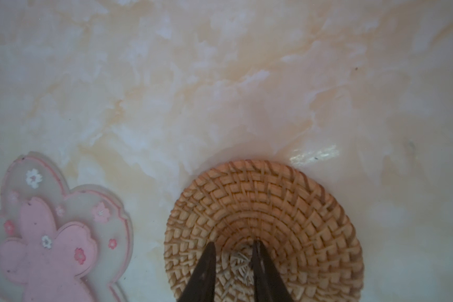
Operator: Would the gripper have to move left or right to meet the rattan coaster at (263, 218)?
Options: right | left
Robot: right
